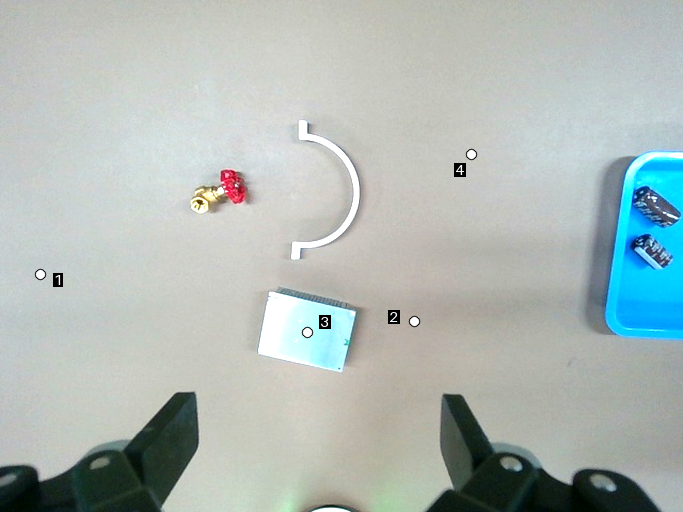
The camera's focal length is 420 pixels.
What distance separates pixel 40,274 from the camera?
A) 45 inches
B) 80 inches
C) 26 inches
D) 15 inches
C
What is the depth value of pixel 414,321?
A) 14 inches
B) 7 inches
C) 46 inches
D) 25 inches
D
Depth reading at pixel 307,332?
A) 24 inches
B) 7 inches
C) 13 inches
A
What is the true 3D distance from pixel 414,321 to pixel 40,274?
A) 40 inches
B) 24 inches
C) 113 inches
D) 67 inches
B
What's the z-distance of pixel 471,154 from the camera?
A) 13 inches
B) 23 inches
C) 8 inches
B
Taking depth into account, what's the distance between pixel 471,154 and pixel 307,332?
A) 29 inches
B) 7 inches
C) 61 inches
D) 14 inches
D
